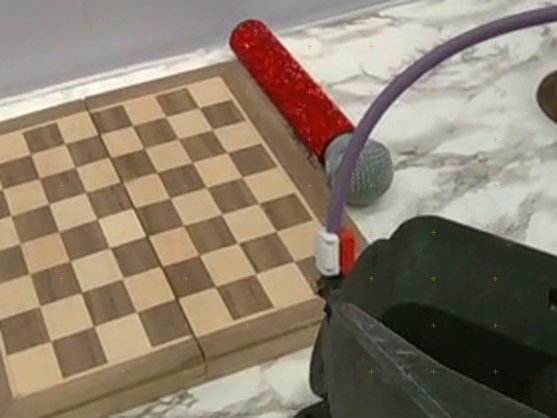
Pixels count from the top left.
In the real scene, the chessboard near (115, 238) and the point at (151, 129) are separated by 12.2 cm, point to point.
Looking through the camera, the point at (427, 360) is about 11.6 cm away.
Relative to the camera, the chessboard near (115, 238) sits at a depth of 56.5 cm.
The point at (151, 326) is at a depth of 51.3 cm.
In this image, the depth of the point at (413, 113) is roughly 71.4 cm.
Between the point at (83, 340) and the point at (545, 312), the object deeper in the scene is the point at (83, 340).
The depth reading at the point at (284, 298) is 53.5 cm.
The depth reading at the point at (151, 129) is 64.9 cm.
